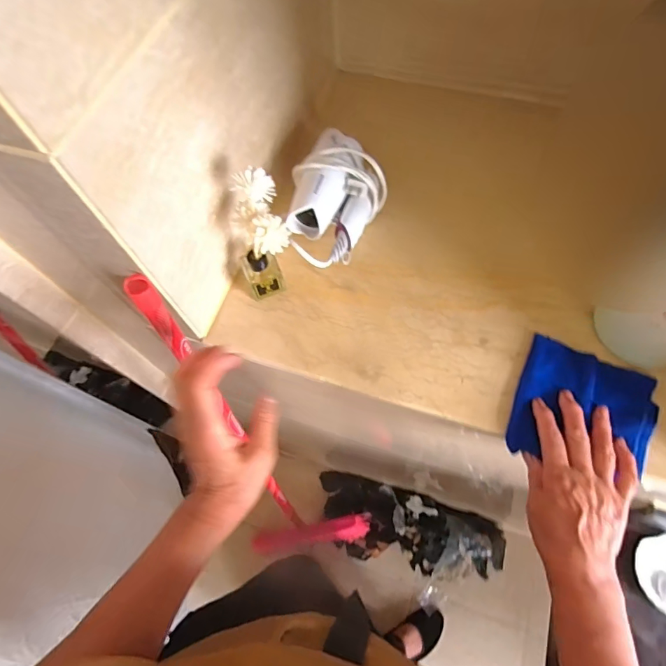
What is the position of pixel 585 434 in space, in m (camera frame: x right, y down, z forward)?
(0.247, 0.099, 0.418)

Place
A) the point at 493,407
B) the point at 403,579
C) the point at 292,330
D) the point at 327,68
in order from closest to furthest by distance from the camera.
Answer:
1. the point at 493,407
2. the point at 292,330
3. the point at 327,68
4. the point at 403,579

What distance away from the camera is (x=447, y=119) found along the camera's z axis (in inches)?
24.83

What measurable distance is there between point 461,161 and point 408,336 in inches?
11.64

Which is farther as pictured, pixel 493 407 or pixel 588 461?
pixel 493 407

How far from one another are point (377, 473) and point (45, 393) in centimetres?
80.5

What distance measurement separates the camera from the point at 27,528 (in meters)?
0.631

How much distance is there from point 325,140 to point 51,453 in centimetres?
61.5

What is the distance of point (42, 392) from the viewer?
0.633m

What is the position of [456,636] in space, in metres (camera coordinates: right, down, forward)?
(0.295, 0.726, 1.019)

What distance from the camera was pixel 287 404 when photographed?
1138 millimetres

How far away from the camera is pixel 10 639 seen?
1.301ft

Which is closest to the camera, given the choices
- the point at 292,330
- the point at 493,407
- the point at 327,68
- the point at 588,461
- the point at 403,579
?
the point at 588,461

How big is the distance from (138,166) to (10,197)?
18.5 cm

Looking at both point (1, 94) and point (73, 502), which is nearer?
point (1, 94)

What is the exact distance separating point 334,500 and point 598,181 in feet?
3.121

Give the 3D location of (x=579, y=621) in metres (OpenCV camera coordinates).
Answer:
(0.198, 0.231, 0.342)

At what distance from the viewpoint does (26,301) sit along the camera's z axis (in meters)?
0.468

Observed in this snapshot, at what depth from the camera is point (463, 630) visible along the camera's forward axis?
1.019 m

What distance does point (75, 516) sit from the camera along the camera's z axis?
0.694 m

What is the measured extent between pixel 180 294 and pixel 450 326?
0.300 m

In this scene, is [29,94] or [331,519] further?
[331,519]

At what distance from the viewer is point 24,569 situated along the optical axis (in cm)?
62.2
